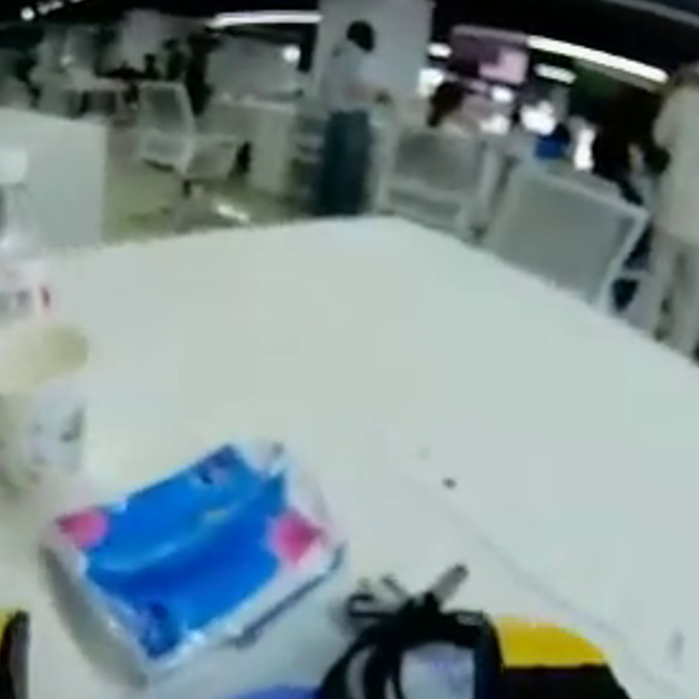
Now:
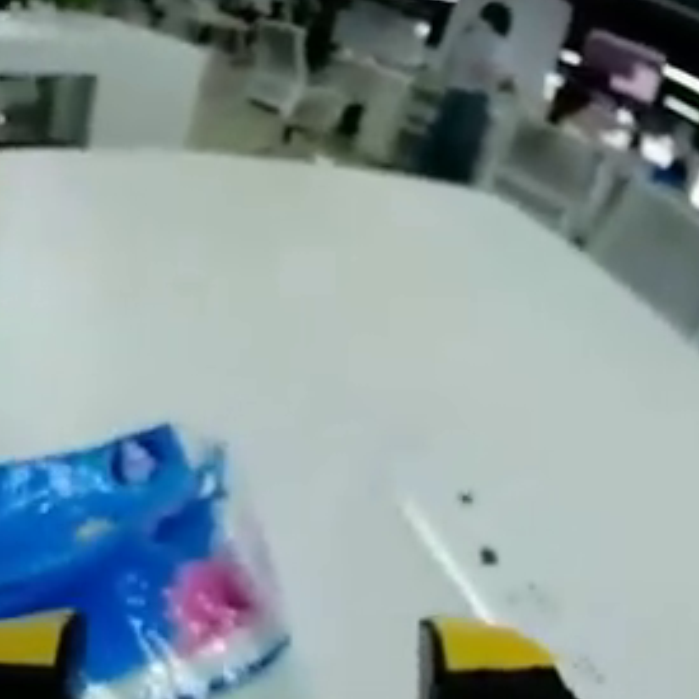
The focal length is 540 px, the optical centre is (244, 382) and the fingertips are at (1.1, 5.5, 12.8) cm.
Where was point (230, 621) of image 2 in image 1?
[309, 544]
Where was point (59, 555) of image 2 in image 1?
[193, 534]
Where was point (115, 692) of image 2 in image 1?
[259, 597]
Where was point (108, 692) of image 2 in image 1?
[255, 599]
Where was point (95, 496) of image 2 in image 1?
[202, 496]
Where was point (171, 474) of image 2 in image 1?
[243, 472]
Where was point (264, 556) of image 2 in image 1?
[321, 502]
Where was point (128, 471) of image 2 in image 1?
[212, 477]
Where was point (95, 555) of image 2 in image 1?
[219, 529]
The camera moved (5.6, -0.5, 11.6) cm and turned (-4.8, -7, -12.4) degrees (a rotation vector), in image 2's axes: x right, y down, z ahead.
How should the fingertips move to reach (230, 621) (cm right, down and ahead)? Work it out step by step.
Match in image 1: (309, 544)
Lens distortion: noticeable, but triangulation still works here
Corrected for the turn = (309, 544) rotated by (4.8, 7, 12.4) degrees = (343, 516)
Parallax in x = 343 − 230 = 113 px
Pixels from centre = 343 − 244 = 99 px
Depth = (focal length × move right − pixels from centre × move ahead) ÷ parallax = (540 × 5.6 − 99 × 11.6) ÷ 113 = (3024 − 1148.4) ÷ 113 = 1875.6 ÷ 113 = 16.6 cm
Right of the camera ≈ -0.5 cm
Down from the camera ≈ 7.8 cm
From the fingertips = (right, down, depth) − fingertips = (-0.5, 7.8, 16.6) − (1.1, 5.5, 12.8) = (-1.6, 2.3, 3.8) cm
Between the fingers? no
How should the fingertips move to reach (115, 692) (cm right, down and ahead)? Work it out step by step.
Match in image 1: (259, 597)
Lens distortion: too large to triangulate
Depth by eye ≈ 13.7 cm
Right of the camera ≈ -3.8 cm
Down from the camera ≈ 9.1 cm
From the fingertips = (right, down, depth) − fingertips = (-3.8, 9.1, 13.7) − (1.1, 5.5, 12.8) = (-4.9, 3.6, 0.9) cm
Between the fingers? no
